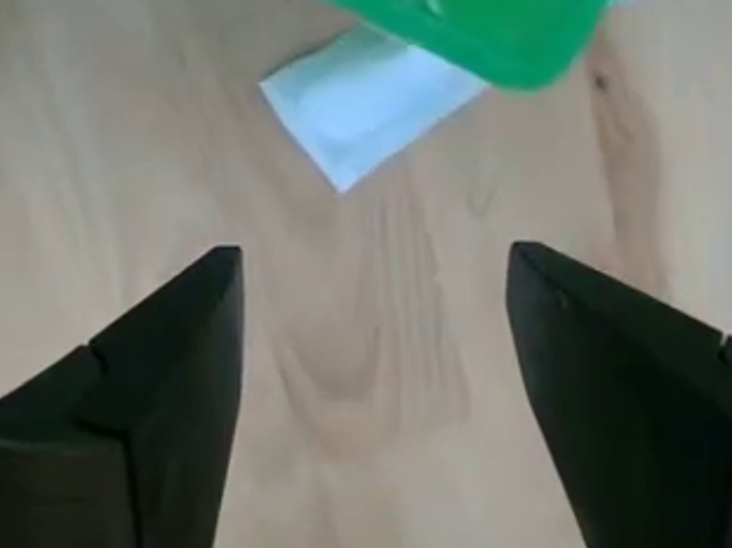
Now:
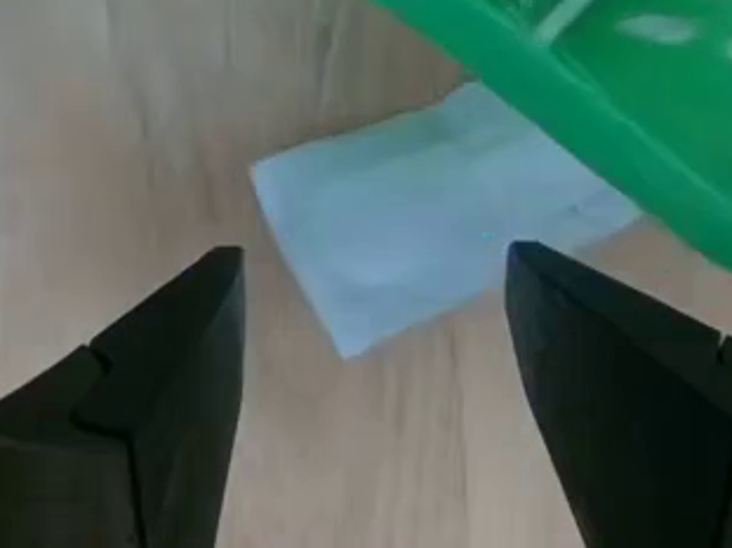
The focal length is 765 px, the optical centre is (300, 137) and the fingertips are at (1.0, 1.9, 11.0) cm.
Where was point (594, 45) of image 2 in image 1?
out of view
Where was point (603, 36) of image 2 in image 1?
out of view
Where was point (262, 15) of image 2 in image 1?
out of view
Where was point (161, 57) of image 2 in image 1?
[188, 23]
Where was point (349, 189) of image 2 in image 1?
[325, 86]
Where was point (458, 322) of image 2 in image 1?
[407, 156]
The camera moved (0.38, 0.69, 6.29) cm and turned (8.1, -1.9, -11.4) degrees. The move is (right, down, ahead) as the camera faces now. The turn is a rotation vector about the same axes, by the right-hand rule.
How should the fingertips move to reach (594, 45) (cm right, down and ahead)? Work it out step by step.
In image 1: out of view, so can't triangulate
Depth ≈ 9.2 cm
Right of the camera = (x − centre x) × depth ÷ focal length = (594 − 300) × 9.2 ÷ 765 = 3.5 cm
Down from the camera = (y − centre y) × depth ÷ focal length = (45 − 137) × 9.2 ÷ 765 = -1.1 cm
From the fingertips = (right, down, depth) − fingertips = (3.5, -1.1, 9.2) − (1.0, 1.9, 11.0) = (2.5, -3.0, -1.8) cm
Would closing now pinch that exact spot? no
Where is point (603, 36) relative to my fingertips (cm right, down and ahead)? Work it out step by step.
In image 1: out of view, so can't triangulate
Depth ≈ 9.3 cm
Right of the camera = (x − centre x) × depth ÷ focal length = (603 − 300) × 9.3 ÷ 765 = 3.7 cm
Down from the camera = (y − centre y) × depth ÷ focal length = (36 − 137) × 9.3 ÷ 765 = -1.2 cm
From the fingertips = (right, down, depth) − fingertips = (3.7, -1.2, 9.3) − (1.0, 1.9, 11.0) = (2.7, -3.1, -1.7) cm
Would closing now pinch that exact spot? no
